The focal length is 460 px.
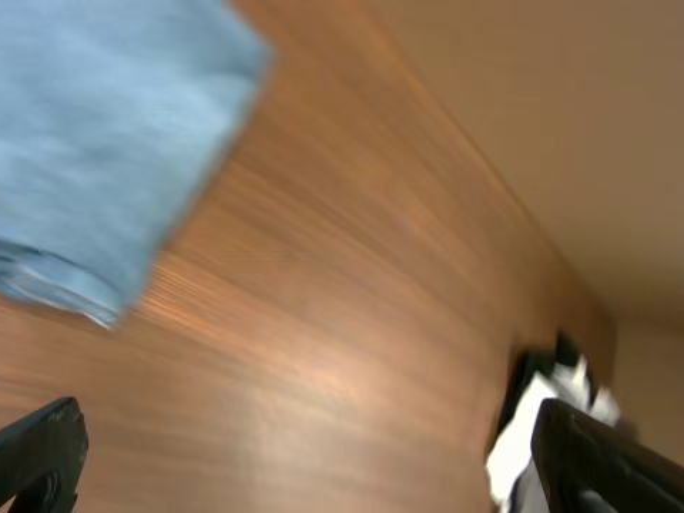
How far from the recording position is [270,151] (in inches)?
15.38

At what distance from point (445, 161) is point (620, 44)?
209 mm

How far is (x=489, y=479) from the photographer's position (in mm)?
636

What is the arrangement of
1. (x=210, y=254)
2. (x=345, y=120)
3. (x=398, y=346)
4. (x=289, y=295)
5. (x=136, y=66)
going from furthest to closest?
(x=398, y=346), (x=345, y=120), (x=289, y=295), (x=210, y=254), (x=136, y=66)

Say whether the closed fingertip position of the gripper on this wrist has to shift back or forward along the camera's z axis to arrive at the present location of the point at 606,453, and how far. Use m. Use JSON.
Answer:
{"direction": "back", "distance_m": 0.020}

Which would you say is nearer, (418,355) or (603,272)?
(418,355)

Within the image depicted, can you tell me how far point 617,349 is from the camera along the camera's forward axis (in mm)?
1046

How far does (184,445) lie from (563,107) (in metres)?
0.52

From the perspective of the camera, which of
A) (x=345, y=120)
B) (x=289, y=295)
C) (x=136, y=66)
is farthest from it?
(x=345, y=120)

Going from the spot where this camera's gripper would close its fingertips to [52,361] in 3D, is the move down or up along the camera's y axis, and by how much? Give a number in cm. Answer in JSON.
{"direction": "down", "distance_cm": 2.9}

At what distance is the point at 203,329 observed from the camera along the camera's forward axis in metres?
0.34

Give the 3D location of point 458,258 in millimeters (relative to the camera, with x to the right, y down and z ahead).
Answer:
(146, 3, 597)

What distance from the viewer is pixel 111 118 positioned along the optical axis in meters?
0.25

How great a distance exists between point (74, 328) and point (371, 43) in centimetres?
39.7

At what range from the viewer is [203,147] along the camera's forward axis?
303 mm

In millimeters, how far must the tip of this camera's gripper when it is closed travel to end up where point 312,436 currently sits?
344

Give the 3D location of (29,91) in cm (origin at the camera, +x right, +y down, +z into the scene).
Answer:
(-15.9, -8.4, 22.3)

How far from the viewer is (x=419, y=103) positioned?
0.55 metres

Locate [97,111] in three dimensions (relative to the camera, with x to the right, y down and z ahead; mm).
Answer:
(-137, -81, 249)

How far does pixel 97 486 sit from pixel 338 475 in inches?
8.78

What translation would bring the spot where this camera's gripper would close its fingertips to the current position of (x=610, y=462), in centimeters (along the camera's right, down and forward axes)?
(4.9, -0.2, -2.1)

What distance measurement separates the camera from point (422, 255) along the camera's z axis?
21.43 inches

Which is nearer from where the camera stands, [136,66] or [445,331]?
[136,66]

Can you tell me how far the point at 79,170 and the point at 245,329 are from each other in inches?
7.03

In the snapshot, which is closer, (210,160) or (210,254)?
(210,160)

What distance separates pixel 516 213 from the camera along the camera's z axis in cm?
72.0

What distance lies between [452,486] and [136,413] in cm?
42.4
